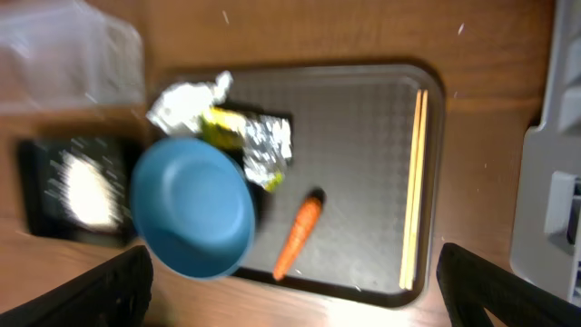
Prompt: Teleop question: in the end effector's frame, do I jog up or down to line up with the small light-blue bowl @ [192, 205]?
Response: It's down in the gripper's frame.

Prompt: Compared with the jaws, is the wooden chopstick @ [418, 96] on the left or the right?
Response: Right.

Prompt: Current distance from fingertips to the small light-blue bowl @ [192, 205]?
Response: 15.7 inches, roughly.

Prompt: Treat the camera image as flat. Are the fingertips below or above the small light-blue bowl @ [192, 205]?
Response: The fingertips appear below the small light-blue bowl @ [192, 205] in the camera image.

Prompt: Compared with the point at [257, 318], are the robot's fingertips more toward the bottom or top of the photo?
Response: The robot's fingertips are nearer the top of the photo than the point at [257, 318].

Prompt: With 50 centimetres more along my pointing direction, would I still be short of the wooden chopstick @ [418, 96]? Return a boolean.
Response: False

